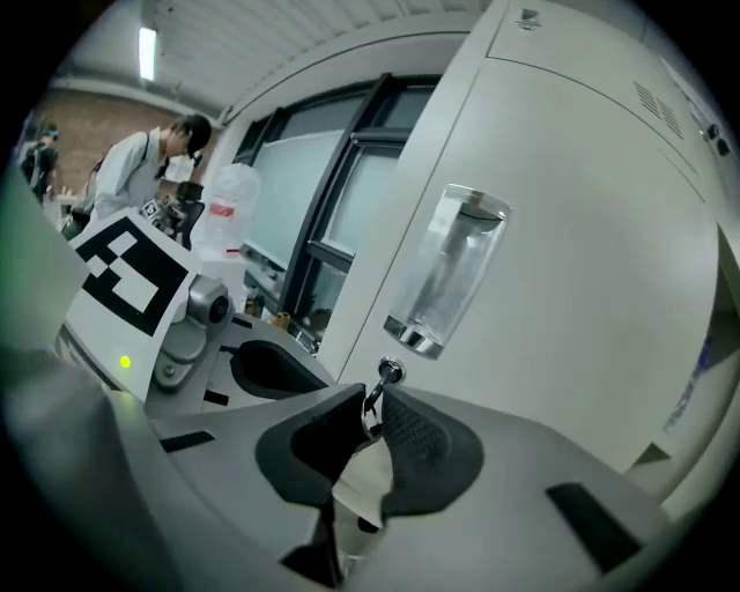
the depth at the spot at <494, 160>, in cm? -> 8.4 centimetres
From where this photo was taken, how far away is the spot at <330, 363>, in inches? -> 5.9 inches
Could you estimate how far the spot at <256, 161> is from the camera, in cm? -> 177.8 centimetres
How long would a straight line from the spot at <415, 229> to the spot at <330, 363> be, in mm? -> 129 millimetres
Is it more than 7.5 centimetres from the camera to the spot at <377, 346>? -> Yep
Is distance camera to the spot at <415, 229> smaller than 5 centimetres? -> Nope
